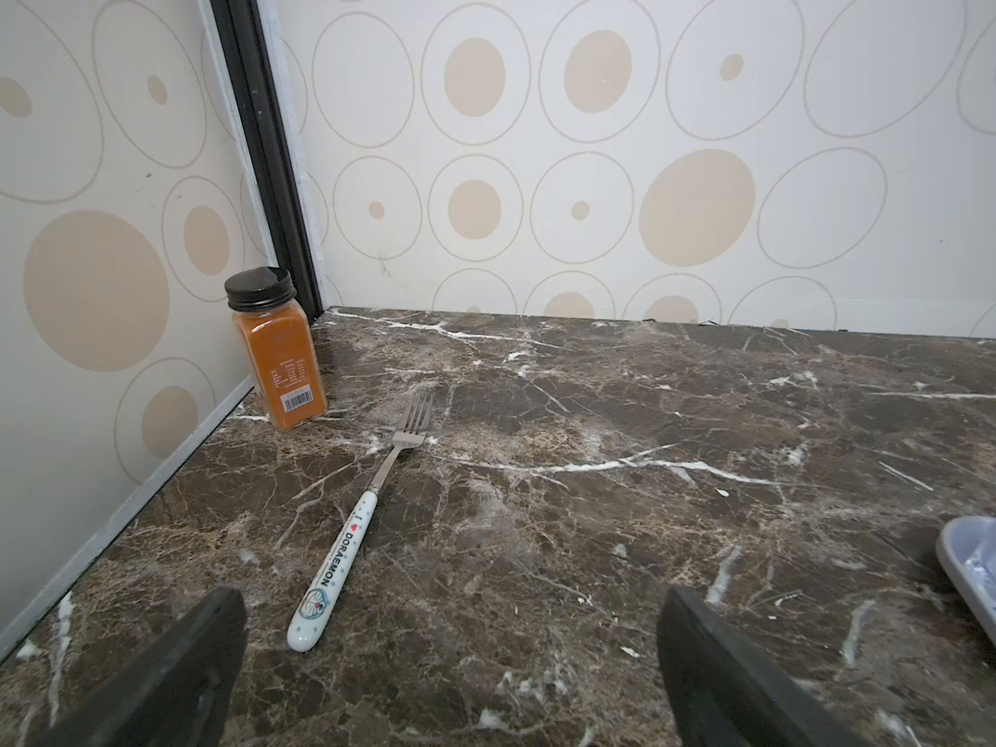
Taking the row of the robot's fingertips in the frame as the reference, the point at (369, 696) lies below it.
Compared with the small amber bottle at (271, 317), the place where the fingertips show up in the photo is lower.
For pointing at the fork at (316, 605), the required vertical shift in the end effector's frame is down.
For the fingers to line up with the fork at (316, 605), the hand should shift 6.3 cm left.
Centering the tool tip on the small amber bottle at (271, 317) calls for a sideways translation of 11.7 cm left.
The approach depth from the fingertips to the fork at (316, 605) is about 7.3 cm.
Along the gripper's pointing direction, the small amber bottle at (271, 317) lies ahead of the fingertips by 20.6 cm.
